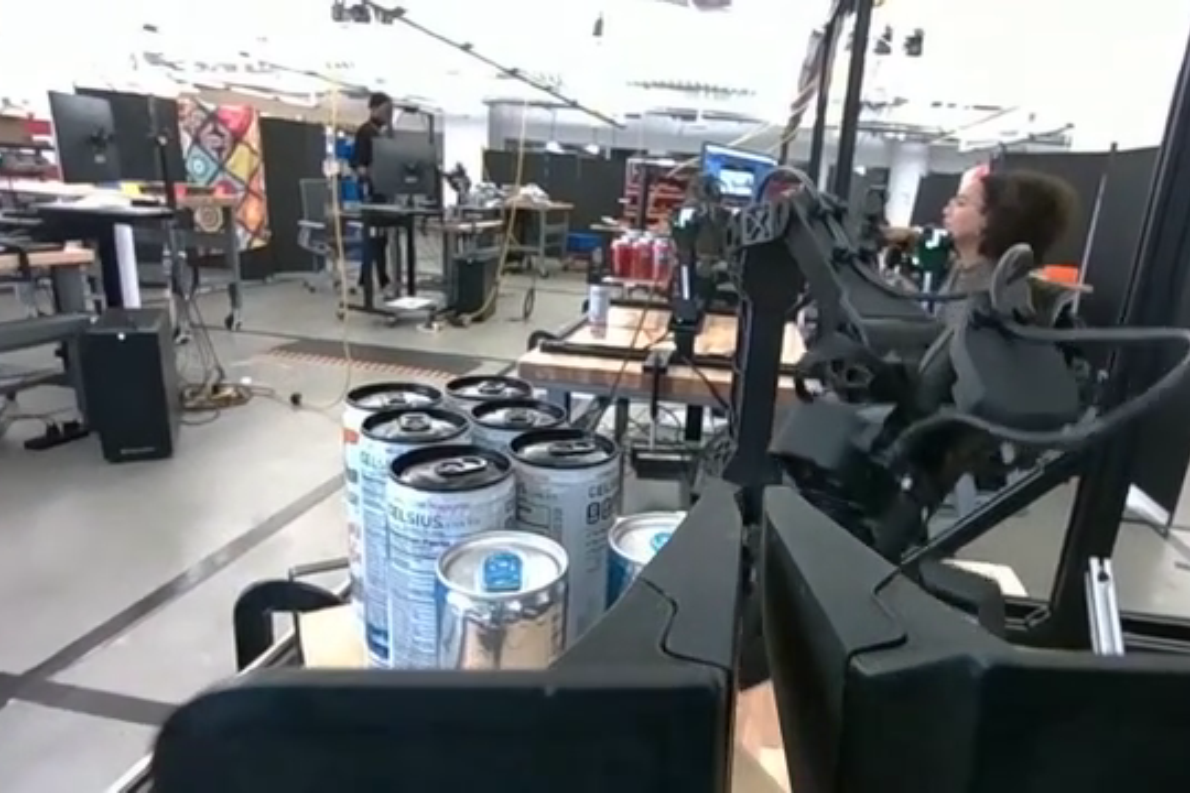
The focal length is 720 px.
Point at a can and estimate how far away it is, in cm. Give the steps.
Pixel: (463, 553)
Edge pixels: (441, 600), (569, 600)
Size in pixels = 569 − 441 = 128 px
Physical size ≈ 4.9 cm
Distance from the camera = focal length × physical size ÷ size in pixels = 720 × 4.9 ÷ 128 = 27.6 cm
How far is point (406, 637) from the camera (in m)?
0.324
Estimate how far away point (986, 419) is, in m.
0.357
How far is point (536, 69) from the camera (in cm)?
508.0
